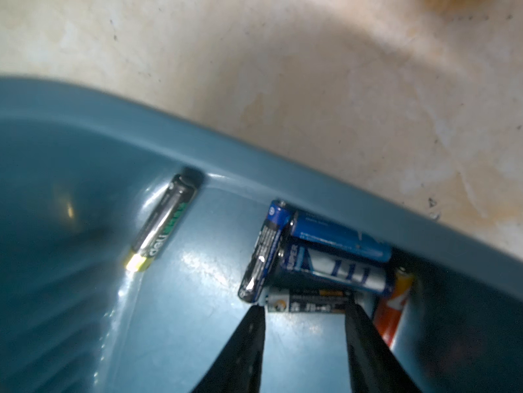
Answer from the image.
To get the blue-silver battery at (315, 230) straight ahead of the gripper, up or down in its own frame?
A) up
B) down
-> A) up
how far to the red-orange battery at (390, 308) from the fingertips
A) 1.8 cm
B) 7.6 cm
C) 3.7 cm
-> C) 3.7 cm
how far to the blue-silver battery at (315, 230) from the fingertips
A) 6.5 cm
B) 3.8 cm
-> B) 3.8 cm
